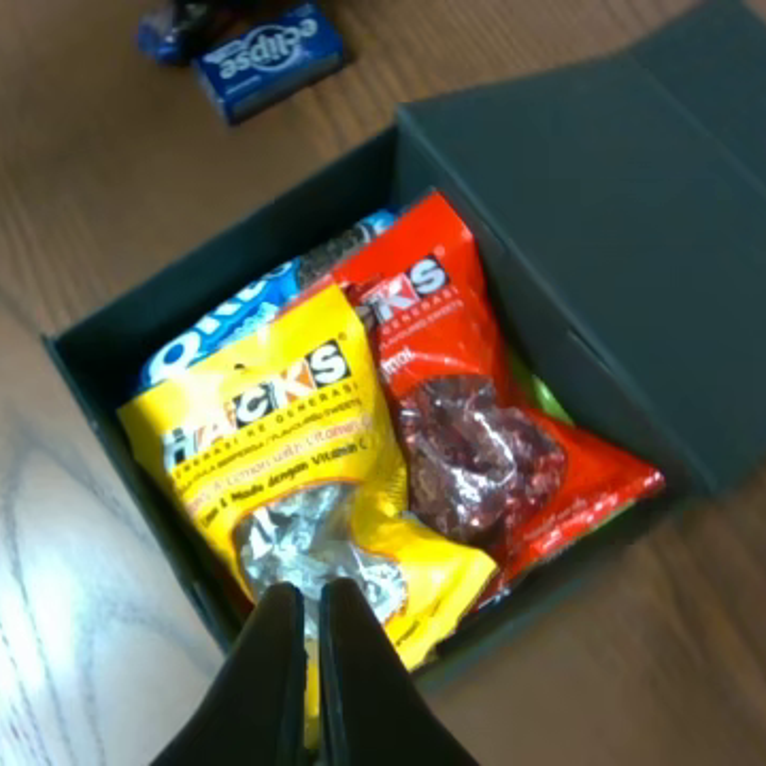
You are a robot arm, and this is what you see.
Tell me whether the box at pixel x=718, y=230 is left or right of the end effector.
Right

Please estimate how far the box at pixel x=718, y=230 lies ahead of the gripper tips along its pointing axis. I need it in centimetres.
26.1 centimetres

